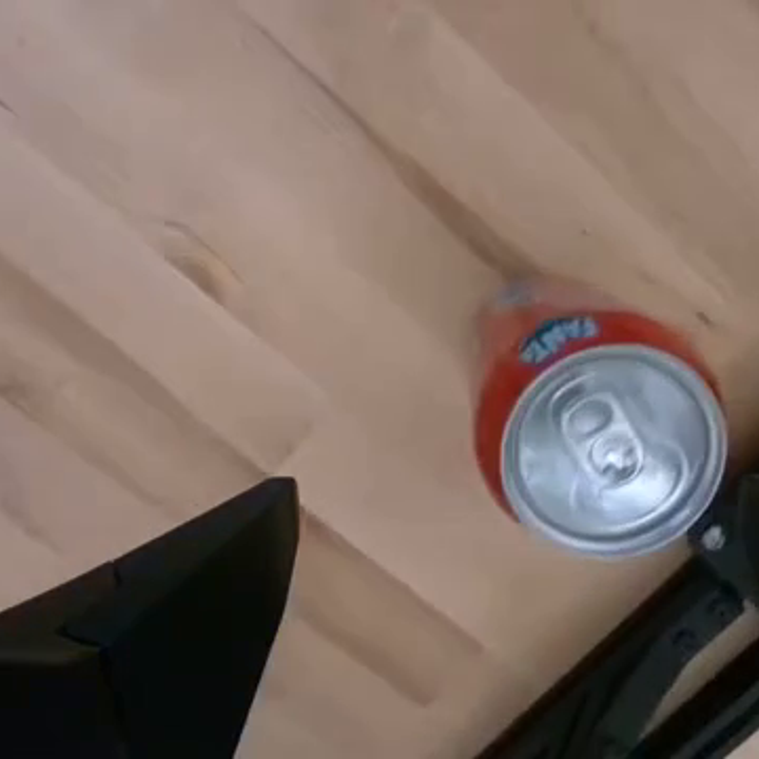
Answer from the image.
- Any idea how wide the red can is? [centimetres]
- 6.0 cm
